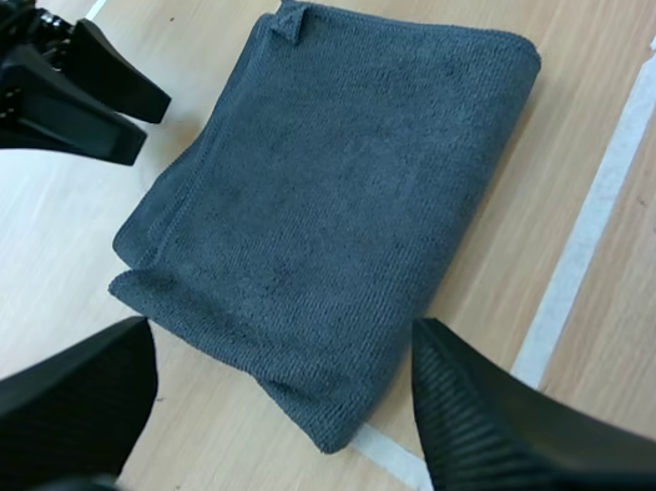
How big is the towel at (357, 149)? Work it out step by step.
True span ≈ 20.6 cm
Edge pixels: (220, 359), (440, 25)
Span in pixels = √((440 − 220)² + (359 − 25)²) = 400 px
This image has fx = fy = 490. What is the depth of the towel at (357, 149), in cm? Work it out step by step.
Distance from the camera = focal length × true span / span in pixels = 490 × 20.6 / 400 = 25.2 cm
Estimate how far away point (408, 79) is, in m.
0.263
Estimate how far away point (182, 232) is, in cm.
28.8
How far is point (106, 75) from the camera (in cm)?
32.0
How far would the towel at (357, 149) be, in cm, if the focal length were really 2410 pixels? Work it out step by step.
Distance from the camera = focal length × true span / span in pixels = 2410 × 20.6 / 400 = 124.1 cm
